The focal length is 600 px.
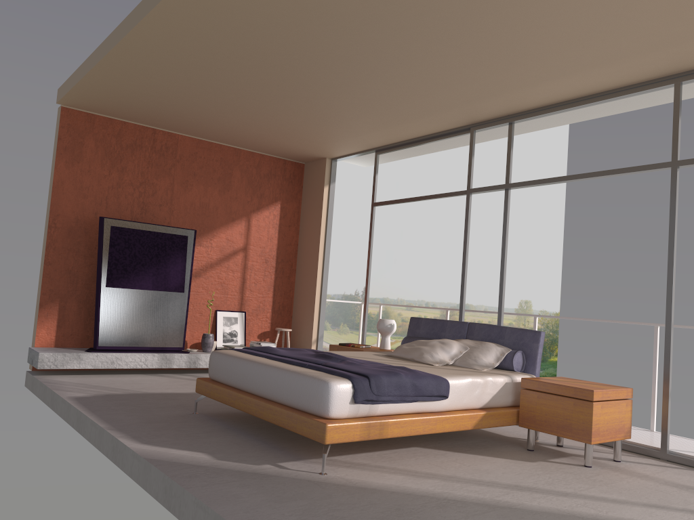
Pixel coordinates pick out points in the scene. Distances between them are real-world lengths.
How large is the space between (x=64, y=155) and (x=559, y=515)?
21.5 feet

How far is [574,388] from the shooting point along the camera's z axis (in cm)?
445

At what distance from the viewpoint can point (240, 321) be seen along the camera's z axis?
8549 mm

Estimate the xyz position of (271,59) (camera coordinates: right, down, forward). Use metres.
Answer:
(-0.67, -1.78, 5.33)

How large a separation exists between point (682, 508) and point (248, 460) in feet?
8.67

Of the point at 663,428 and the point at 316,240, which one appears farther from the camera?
the point at 316,240

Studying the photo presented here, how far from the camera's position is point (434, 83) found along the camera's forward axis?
561cm

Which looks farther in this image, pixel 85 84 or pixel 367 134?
pixel 367 134

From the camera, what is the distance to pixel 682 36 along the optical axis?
434 cm

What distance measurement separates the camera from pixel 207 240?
830cm

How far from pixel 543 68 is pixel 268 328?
5398 millimetres

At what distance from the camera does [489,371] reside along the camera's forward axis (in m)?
5.07

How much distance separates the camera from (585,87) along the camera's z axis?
544 cm

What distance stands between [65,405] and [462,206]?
21941mm

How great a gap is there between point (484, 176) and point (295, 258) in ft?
59.8

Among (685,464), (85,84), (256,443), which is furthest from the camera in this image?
(85,84)

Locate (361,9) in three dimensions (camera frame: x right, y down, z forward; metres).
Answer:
(0.10, -1.80, 4.30)

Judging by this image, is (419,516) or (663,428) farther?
(663,428)

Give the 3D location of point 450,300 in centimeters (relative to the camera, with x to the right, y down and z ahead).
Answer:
(437, 171, 2541)

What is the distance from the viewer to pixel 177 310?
24.8 feet

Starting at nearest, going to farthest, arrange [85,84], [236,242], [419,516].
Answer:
[419,516] < [85,84] < [236,242]

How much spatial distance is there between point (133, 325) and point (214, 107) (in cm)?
275

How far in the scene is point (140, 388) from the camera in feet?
20.6
